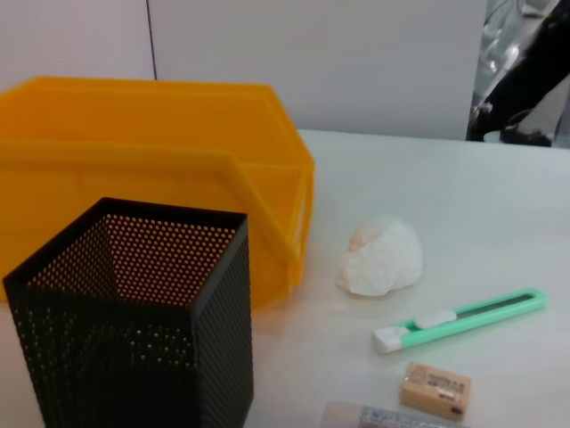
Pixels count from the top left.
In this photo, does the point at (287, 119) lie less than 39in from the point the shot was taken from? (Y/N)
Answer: Y
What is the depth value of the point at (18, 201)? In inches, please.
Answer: 12.6in
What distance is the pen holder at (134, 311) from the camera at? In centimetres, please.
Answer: 19.0cm
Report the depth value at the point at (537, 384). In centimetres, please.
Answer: 29.5cm
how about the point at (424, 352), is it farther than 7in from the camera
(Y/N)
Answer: Y
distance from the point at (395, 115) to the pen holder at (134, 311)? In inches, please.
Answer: 21.9in
